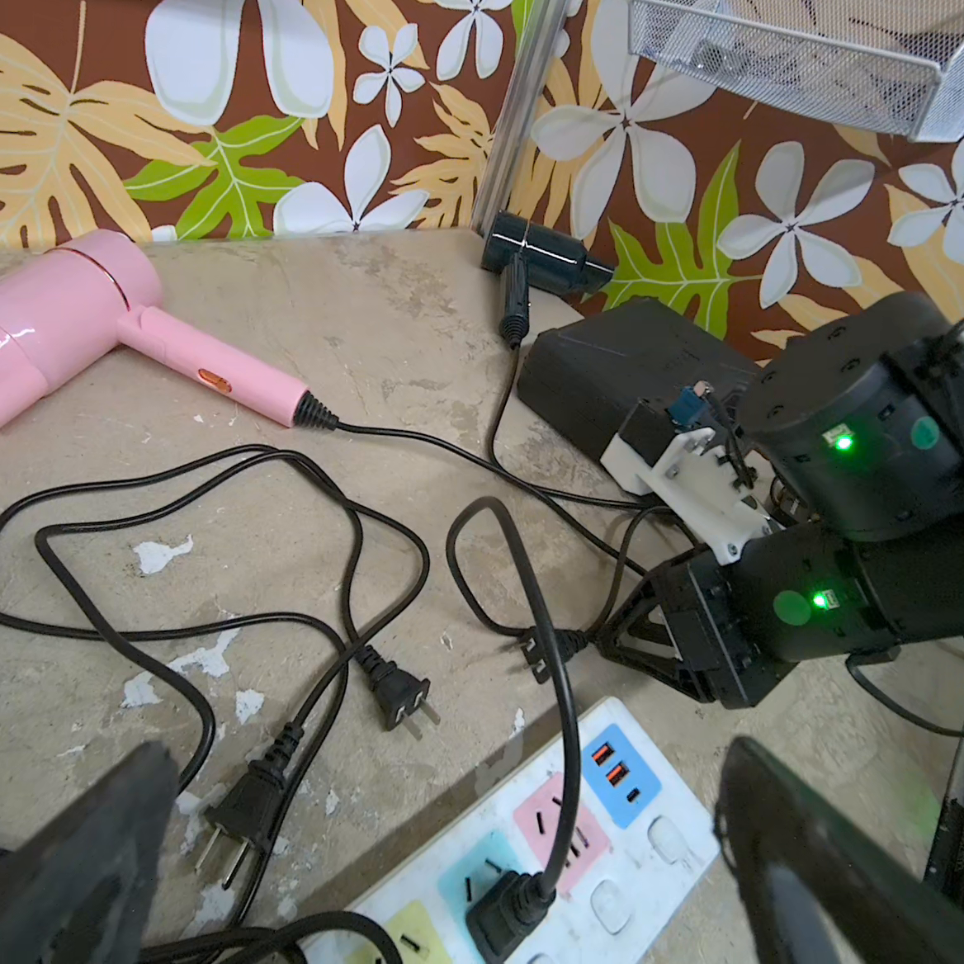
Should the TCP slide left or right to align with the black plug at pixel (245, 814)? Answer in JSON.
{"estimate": "left"}
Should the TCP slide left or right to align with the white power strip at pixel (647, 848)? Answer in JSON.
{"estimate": "right"}
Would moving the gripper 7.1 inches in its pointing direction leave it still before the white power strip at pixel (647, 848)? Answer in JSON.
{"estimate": false}
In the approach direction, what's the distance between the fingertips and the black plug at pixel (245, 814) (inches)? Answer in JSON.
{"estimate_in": 3.1}
